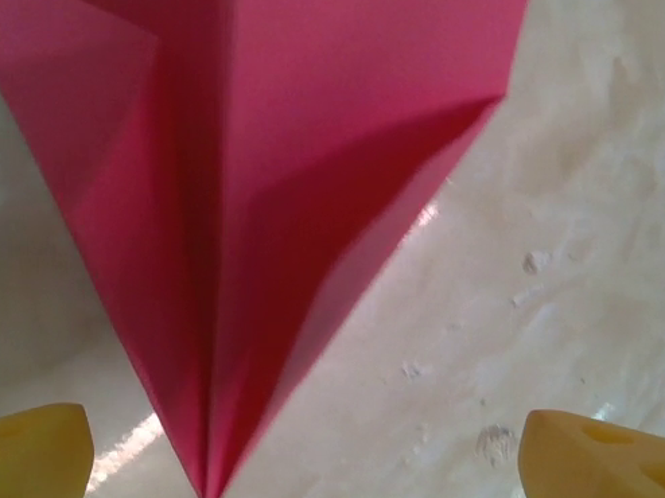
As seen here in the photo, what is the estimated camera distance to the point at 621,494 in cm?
6.8

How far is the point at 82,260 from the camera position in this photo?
10.2 cm

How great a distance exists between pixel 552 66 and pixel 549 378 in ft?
0.31

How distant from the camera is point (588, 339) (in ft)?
0.57

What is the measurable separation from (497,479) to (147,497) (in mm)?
107

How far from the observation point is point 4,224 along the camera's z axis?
0.10 m

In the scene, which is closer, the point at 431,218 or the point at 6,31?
the point at 6,31

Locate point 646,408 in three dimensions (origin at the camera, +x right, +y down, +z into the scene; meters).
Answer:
(0.111, 0.056, 0.193)

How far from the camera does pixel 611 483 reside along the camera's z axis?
0.230 ft

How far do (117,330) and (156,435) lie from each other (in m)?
0.03

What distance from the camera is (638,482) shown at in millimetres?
68

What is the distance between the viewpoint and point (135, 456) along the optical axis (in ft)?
0.39

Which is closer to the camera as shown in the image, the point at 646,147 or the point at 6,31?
the point at 6,31

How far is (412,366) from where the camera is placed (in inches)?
5.71

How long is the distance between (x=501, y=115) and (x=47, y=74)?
4.18 inches

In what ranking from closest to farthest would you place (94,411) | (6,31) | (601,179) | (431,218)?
(6,31), (94,411), (431,218), (601,179)

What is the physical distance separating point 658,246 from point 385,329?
10.2cm

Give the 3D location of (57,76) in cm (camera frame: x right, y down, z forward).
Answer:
(-4.8, -3.0, 8.8)

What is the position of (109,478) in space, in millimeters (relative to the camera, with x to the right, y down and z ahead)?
(-50, 52, 116)

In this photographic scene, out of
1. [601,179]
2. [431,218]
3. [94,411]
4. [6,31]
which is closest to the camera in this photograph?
[6,31]

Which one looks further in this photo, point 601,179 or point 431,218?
point 601,179

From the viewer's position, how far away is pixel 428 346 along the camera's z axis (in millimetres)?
146
